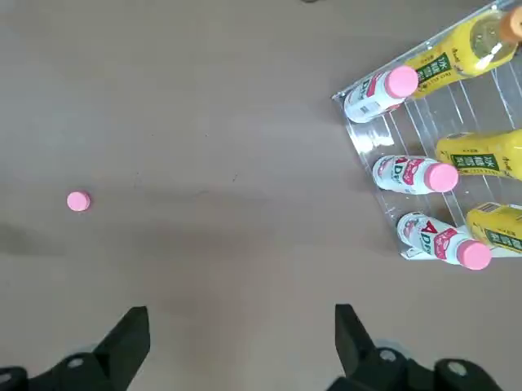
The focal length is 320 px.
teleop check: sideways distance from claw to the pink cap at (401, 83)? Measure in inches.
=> right 7.3 inches
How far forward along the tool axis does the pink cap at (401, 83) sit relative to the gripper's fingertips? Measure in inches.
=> approximately 10.5 inches
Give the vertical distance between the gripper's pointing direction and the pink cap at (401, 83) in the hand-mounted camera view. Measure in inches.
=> up 6.7 inches
